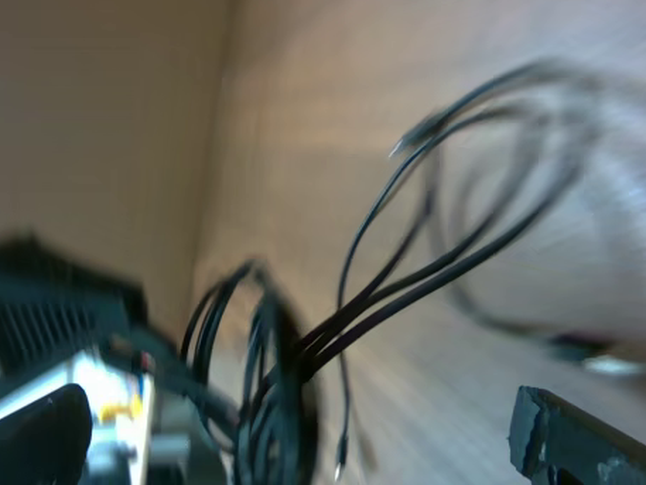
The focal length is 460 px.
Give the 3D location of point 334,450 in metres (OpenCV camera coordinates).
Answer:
(0.008, 0.155, 0.343)

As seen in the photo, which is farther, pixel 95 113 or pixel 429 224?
pixel 95 113

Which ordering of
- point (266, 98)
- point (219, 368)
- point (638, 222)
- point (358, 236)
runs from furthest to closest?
point (219, 368) → point (266, 98) → point (358, 236) → point (638, 222)

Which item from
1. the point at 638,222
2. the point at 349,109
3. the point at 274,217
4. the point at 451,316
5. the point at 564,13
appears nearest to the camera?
the point at 638,222

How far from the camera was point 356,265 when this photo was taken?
33.8 centimetres

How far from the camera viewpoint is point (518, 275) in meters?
0.213

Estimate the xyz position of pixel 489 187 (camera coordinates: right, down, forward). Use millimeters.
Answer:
(83, -28, 232)

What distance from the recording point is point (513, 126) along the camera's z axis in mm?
222

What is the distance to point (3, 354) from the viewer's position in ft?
0.586

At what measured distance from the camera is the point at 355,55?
0.365 m

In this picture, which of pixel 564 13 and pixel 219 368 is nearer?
pixel 564 13

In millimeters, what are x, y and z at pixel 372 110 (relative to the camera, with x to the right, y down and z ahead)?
(36, -96, 336)

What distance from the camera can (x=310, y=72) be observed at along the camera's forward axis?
1.450ft

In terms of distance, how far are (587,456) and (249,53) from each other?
64.9 centimetres

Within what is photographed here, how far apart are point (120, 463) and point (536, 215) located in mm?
2201

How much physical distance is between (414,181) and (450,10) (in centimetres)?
10.1

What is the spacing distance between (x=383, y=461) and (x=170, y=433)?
7.298 ft

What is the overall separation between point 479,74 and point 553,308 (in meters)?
0.128

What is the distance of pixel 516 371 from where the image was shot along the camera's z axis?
209 mm

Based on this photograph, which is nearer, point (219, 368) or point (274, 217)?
point (274, 217)

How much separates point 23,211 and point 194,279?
0.964ft

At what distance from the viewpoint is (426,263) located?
27.0cm

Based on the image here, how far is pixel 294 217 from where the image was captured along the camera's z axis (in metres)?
0.444
